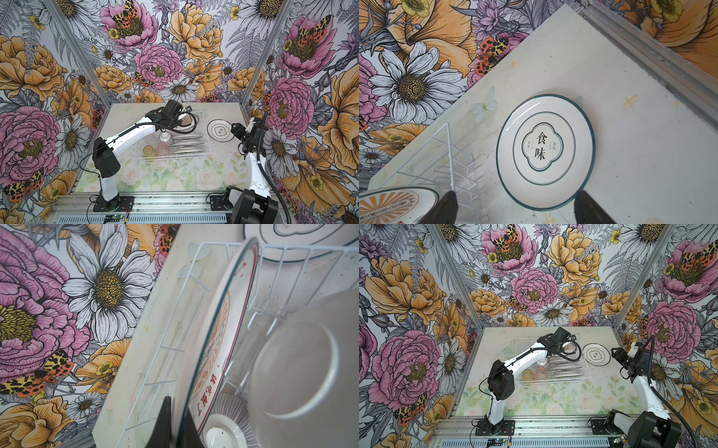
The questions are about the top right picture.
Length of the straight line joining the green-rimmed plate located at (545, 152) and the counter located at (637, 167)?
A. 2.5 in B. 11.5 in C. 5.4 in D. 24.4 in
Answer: C
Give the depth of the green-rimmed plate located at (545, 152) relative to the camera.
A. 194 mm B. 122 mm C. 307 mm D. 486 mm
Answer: C
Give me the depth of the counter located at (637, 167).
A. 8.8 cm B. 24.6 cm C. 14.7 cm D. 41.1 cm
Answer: B
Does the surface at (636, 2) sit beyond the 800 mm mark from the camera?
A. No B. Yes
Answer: A
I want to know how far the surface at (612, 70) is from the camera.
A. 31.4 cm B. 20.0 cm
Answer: A
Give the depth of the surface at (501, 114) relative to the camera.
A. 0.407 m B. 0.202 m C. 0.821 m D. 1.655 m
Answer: A
